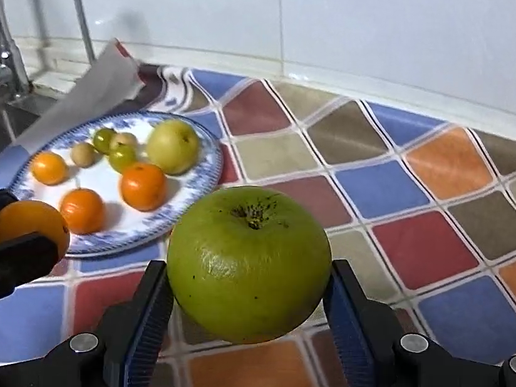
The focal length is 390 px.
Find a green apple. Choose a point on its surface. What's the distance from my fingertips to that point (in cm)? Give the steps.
Where the fingertips would meet: pixel (251, 271), depth ≈ 12.9 cm
Green apple: pixel (247, 258), depth ≈ 9.8 cm
Ahead = object depth - fingertip depth = 9.8 - 12.9 = -3.1 cm
Right of the fingertips ≈ -0.1 cm
Down from the fingertips ≈ -1.2 cm
Distance = √(ahead² + right² + down²) = √((-3.1)² + (-0.1)² + (-1.2)²) = 3.3 cm
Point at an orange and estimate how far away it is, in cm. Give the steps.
Pixel: (143, 181)
Edge pixels: (142, 163), (142, 211)
Size in the image = 211 - 163 = 48 px
Real size ≈ 4.0 cm
Depth = focal length × real size / size in the image = 390 × 4.0 / 48 = 32.5 cm
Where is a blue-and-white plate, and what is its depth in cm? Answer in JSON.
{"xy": [129, 227], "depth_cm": 30.0}
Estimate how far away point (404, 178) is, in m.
0.338
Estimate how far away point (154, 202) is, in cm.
31.5
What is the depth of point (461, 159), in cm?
32.4
